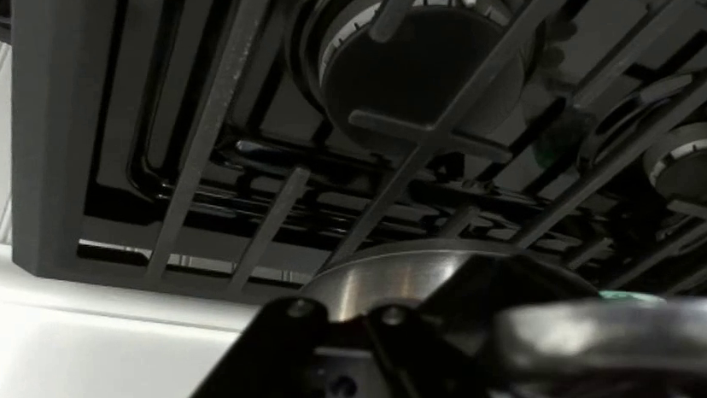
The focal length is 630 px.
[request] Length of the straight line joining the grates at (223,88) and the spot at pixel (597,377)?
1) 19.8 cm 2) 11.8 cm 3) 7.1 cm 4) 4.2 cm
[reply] 1
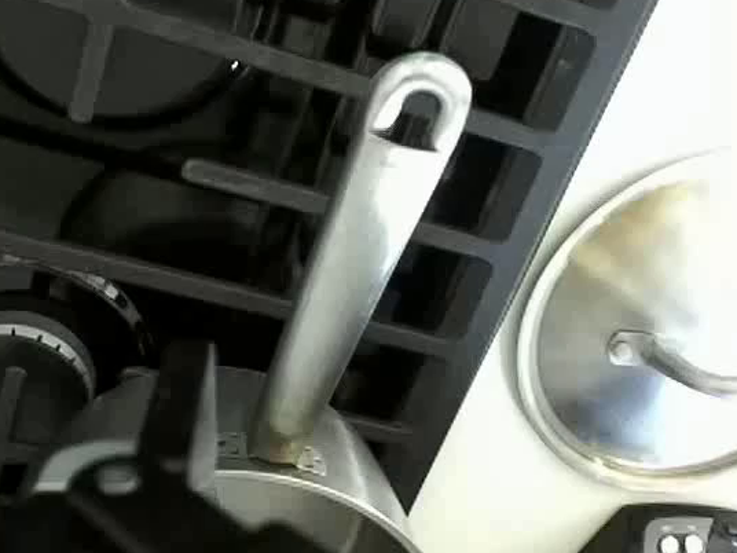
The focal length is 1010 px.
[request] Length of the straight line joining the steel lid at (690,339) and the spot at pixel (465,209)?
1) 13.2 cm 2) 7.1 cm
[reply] 1
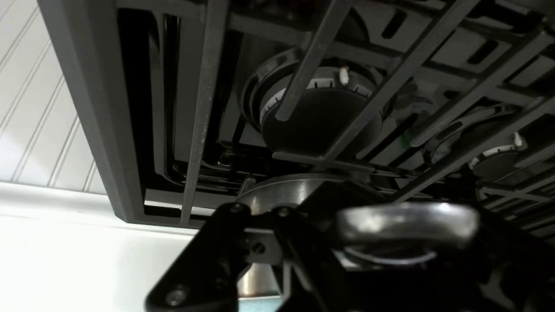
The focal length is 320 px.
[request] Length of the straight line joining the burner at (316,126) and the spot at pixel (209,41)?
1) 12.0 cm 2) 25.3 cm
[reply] 1
